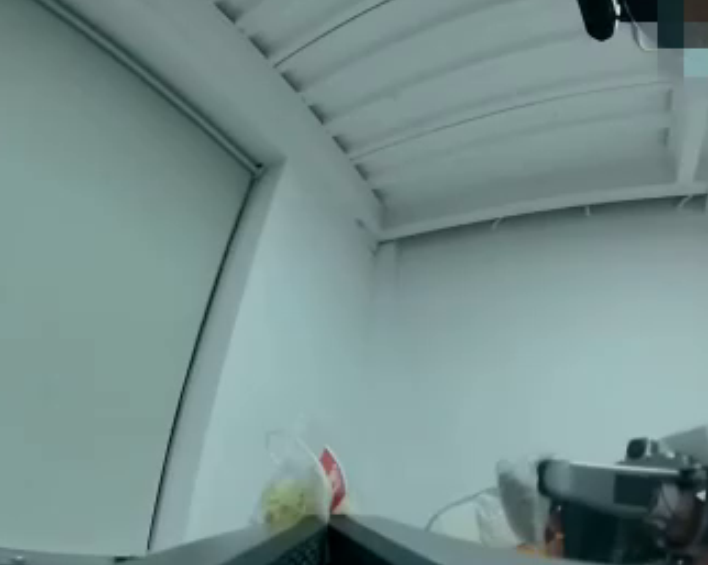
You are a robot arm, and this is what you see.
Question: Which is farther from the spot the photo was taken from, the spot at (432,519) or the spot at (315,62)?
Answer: spot at (315,62)

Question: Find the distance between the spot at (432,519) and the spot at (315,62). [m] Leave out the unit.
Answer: 2.14

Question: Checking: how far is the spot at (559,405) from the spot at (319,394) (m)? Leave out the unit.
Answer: 1.19

